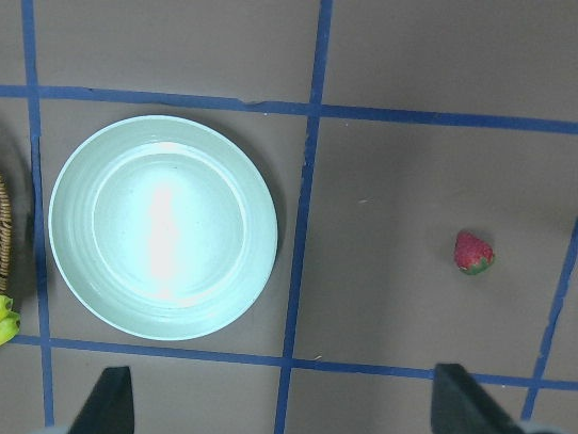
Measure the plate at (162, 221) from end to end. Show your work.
Actual size ≈ 19.4 cm
Edges: (49, 227), (276, 227)
Size in pixels = 276 − 49 = 227 px
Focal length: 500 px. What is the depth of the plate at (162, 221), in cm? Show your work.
Depth = focal length × actual size ÷ size in pixels = 500 × 19.4 ÷ 227 = 42.7 cm
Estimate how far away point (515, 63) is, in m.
0.40
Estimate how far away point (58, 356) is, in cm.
49.3
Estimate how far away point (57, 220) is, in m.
0.43
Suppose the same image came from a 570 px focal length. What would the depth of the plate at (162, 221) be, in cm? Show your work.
Depth = focal length × actual size ÷ size in pixels = 570 × 19.4 ÷ 227 = 48.7 cm
